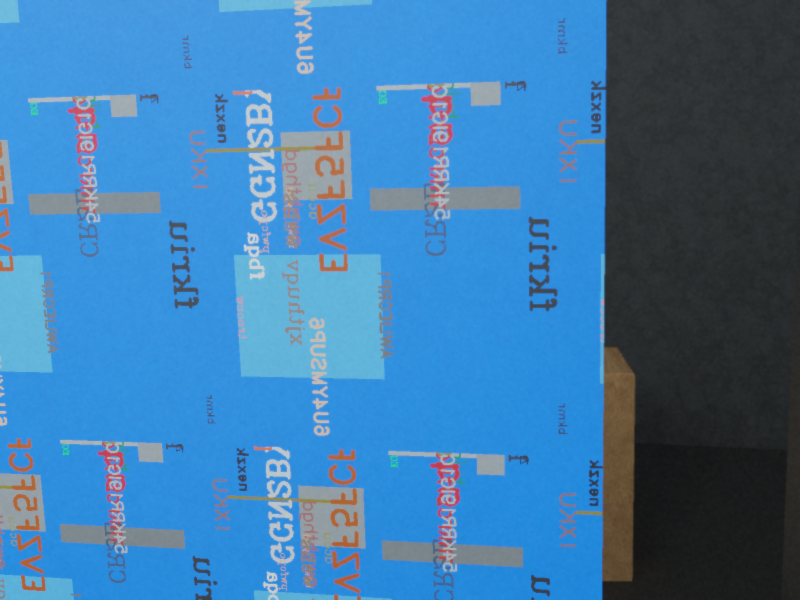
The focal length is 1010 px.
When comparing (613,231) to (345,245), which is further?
(613,231)

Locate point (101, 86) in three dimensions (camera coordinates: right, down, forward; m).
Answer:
(-0.049, -0.035, 0.166)

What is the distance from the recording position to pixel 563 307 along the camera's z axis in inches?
6.24

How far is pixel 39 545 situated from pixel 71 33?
0.091 m

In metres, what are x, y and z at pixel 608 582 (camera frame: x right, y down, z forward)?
(0.484, 0.655, 2.338)

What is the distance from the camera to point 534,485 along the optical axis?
0.165m

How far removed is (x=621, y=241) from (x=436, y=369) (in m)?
3.119

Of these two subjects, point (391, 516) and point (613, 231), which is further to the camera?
point (613, 231)

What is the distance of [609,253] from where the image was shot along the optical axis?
3.214 m

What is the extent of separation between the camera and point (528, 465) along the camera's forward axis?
0.539ft

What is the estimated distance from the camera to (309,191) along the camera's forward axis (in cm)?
16.3

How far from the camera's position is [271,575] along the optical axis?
0.580ft

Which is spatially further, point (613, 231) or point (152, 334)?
point (613, 231)

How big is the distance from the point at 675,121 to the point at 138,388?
10.186 feet

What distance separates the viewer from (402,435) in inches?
6.59

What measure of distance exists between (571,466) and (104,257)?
0.281ft

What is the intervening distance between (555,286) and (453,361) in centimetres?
2.1

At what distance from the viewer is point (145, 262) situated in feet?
0.559

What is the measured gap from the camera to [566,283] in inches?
6.21

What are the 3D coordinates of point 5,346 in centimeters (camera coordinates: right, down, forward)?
(-7.0, 0.8, 17.8)
